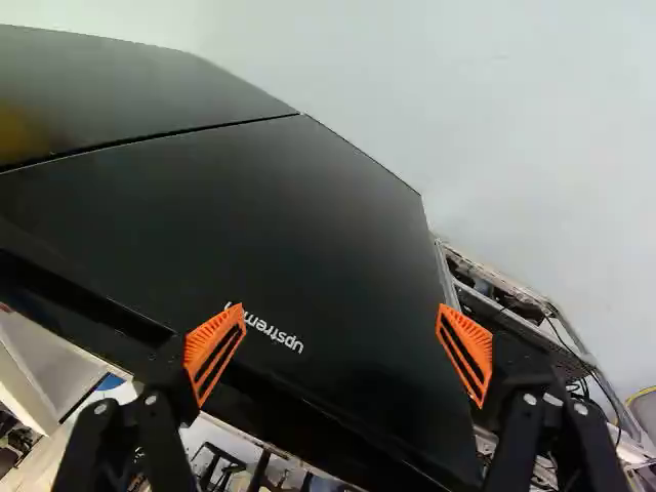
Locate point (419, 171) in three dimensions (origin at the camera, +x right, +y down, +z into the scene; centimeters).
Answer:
(26.3, -28.0, 79.7)

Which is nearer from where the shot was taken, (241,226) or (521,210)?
(241,226)

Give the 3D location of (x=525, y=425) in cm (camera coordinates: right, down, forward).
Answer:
(7.2, 6.5, 9.3)

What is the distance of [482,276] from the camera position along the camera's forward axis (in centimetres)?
86.1

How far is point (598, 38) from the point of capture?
551 mm

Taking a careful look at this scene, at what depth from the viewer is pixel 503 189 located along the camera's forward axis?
2.529ft

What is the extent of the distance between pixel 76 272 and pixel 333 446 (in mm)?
211

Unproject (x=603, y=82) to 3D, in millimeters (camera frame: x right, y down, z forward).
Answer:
(674, -448, 592)

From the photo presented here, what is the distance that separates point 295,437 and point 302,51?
0.889 metres

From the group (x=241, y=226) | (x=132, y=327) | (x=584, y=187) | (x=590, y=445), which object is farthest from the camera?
(x=584, y=187)

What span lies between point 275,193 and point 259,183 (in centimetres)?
2.4

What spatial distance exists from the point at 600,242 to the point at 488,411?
1.042 m

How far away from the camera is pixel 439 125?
2.362ft

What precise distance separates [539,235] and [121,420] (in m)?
1.061

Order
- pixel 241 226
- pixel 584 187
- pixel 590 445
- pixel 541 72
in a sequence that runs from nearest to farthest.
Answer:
1. pixel 590 445
2. pixel 241 226
3. pixel 541 72
4. pixel 584 187

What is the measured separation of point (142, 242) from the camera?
194mm

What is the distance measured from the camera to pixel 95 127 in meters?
0.259

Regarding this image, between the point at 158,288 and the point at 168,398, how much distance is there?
96 mm

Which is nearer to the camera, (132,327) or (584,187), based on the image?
(132,327)

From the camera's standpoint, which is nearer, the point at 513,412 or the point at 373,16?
the point at 513,412

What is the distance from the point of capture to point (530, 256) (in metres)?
0.864

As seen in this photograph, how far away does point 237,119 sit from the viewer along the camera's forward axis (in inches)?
18.70

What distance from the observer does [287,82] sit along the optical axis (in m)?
0.741
